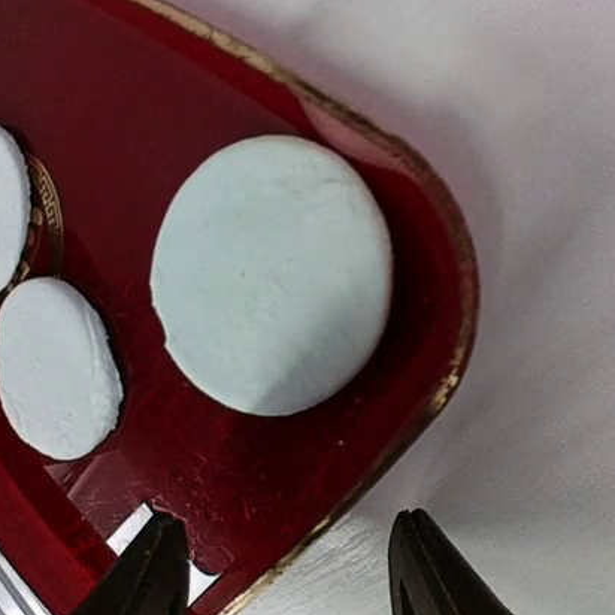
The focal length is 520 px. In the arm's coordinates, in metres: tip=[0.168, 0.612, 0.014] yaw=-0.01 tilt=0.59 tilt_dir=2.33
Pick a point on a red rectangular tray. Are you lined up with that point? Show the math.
Red rectangular tray: at (117, 87)
Going straight down, the gripper lands at: (323, 509)
Error right in the image ≈ -0.057 m
Error up in the image ≈ 0.098 m
Image right, in the arm's axes = (cos(yaw), sin(yaw)) = (cos(-0.01), sin(-0.01)) = (1.000, -0.010)
Image up, in the arm's axes = (-sin(yaw), cos(yaw)) = (0.010, 1.000)
Move = error right × image right + error up × image up = -0.057 × (1.000, -0.010) + 0.098 × (0.010, 1.000) = (-0.056, 0.099) m
Target = tip + move = (0.168, 0.612) + (-0.056, 0.099) = (0.112, 0.711) m
Length of the move = √((-0.056)² + 0.099²) = 0.114 m
Lined up (within 0.02 m)? 0.114 ≥ 0.02, so no
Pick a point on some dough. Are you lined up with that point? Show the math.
Dough: at (272, 258)
Going straight down, the gripper lands at: (323, 509)
Error right in the image ≈ -0.010 m
Error up in the image ≈ 0.054 m
Image right, in the arm's axes = (cos(yaw), sin(yaw)) = (cos(-0.01), sin(-0.01)) = (1.000, -0.010)
Image up, in the arm's axes = (-sin(yaw), cos(yaw)) = (0.010, 1.000)
Move = error right × image right + error up × image up = -0.010 × (1.000, -0.010) + 0.054 × (0.010, 1.000) = (-0.009, 0.054) m
Target = tip + move = (0.168, 0.612) + (-0.009, 0.054) = (0.159, 0.666) m
Length of the move = √((-0.009)² + 0.054²) = 0.055 m
Lined up (within 0.02 m)? 0.055 ≥ 0.02, so no
